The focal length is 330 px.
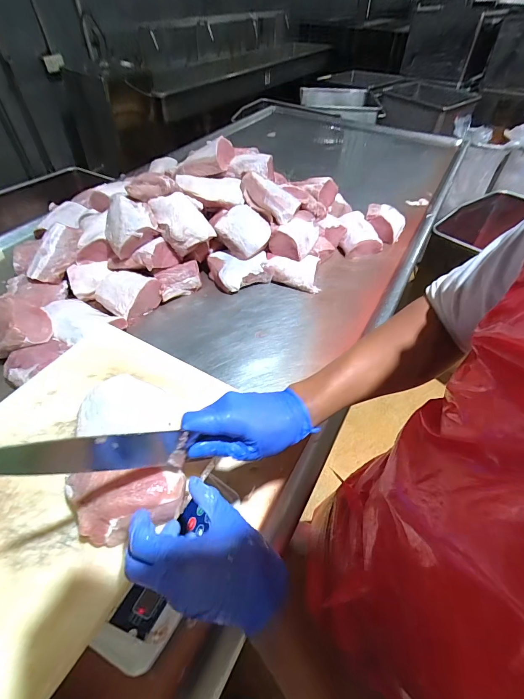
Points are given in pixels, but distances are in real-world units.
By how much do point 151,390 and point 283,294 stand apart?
552mm

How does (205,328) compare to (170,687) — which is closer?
(170,687)

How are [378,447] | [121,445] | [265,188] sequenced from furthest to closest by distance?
[378,447], [265,188], [121,445]

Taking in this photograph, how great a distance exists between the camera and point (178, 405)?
0.43 metres

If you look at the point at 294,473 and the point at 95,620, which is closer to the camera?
the point at 95,620

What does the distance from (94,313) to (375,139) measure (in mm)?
1994

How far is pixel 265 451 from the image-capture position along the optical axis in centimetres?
34.6

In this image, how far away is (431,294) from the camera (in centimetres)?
38.2

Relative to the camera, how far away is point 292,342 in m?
0.78

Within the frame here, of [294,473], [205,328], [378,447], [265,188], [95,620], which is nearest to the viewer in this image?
[95,620]

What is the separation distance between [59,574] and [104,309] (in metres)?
0.63

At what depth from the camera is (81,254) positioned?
0.85 metres

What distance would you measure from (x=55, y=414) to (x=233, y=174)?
32.29 inches

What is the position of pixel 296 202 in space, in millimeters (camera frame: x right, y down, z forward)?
(100, -424, 958)

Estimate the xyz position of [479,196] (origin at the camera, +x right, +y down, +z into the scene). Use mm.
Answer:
(1199, -844, 1835)

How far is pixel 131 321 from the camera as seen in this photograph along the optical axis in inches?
31.79

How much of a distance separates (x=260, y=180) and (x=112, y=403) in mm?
789

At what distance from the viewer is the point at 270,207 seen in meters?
0.91

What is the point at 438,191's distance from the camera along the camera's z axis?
52.22 inches

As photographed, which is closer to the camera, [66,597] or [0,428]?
[66,597]

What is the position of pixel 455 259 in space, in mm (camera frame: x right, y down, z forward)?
(837, -391, 1439)

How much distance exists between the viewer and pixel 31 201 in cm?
191.6

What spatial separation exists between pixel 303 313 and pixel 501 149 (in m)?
1.80
